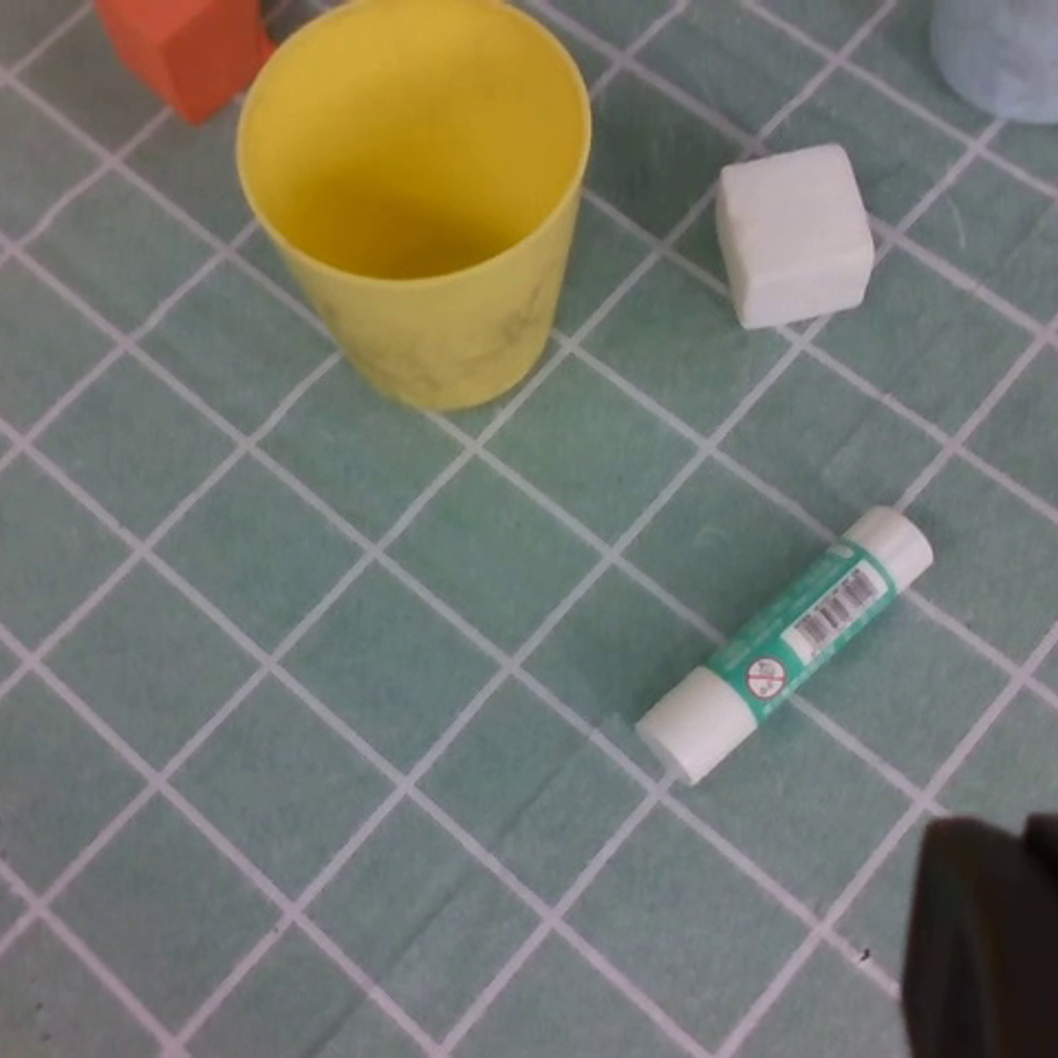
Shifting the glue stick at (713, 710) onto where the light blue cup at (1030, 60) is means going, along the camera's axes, 91 mm to the right, 168 mm up and 42 mm forward.
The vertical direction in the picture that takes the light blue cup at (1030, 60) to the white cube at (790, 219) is down.
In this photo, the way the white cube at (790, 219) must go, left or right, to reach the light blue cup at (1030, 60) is right.
